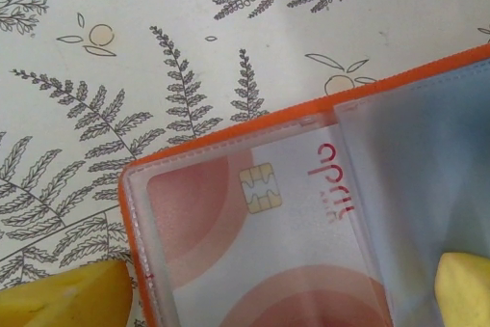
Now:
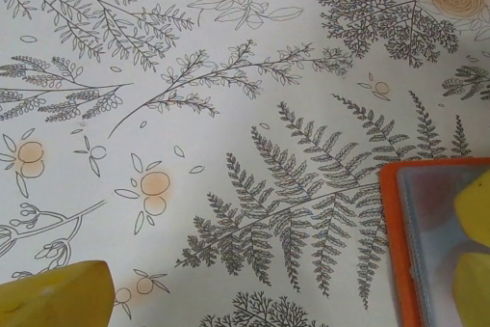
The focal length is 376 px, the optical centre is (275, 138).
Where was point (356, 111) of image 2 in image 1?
[56, 91]
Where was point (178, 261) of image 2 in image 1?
out of view
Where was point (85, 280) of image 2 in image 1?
on the gripper
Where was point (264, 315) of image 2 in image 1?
out of view
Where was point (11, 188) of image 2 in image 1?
out of view
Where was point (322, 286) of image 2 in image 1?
out of view
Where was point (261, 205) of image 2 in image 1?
out of view
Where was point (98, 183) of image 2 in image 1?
out of view
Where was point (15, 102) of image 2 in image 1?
out of view
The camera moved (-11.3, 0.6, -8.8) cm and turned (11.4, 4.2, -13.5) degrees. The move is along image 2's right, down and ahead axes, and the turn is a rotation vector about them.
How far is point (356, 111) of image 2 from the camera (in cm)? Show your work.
In image 1: (56, 91)
Lens distortion: small
Corrected for the turn = (56, 91) rotated by (-11.4, -4.2, 13.5) degrees = (31, 111)
Shift in x = 31 − 356 = -325 px
Pixels from centre = 31 − 275 = -244 px
Depth = (focal length × move right − pixels from centre × move ahead) / shift = (376 × (-11.3) − (-244) × (-8.8)) / (-325) = (-4248.8 − 2147.2) / (-325) = -6396 / (-325) = 19.7 cm
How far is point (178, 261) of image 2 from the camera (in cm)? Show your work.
In image 1: out of view, so can't triangulate
Depth by eye ≈ 16.0 cm
